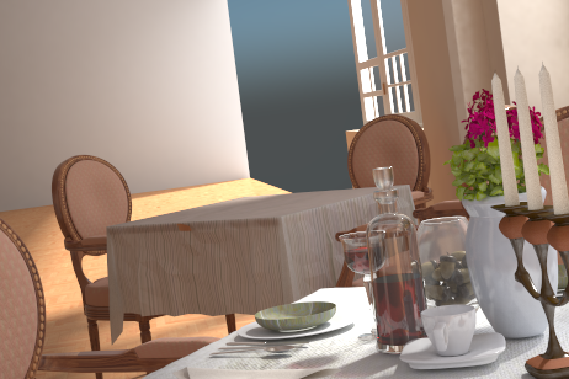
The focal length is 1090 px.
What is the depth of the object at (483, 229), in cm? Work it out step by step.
Opposite edges: (492, 96), (491, 325)
Actual size ≈ 28.0 cm
Size in pixels = √((492 - 491)² + (325 - 96)²) = 229 px
Distance = focal length × actual size / size in pixels = 1090 × 28.0 / 229 = 133.3 cm
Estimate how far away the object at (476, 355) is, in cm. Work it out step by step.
Opposite edges: (400, 357), (506, 346)
Actual size ≈ 12.1 cm
Size in pixels = √((506 - 400)² + (357 - 346)²) = 107 px
Distance = focal length × actual size / size in pixels = 1090 × 12.1 / 107 = 123.3 cm
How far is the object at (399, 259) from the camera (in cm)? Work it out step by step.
Opposite edges: (382, 167), (400, 351)
Actual size ≈ 22.8 cm
Size in pixels = √((400 - 382)² + (351 - 167)²) = 185 px
Distance = focal length × actual size / size in pixels = 1090 × 22.8 / 185 = 134.3 cm
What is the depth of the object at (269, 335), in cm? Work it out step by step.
Opposite edges: (237, 334), (351, 327)
Actual size ≈ 16.2 cm
Size in pixels = √((351 - 237)² + (334 - 327)²) = 114 px
Distance = focal length × actual size / size in pixels = 1090 × 16.2 / 114 = 154.9 cm
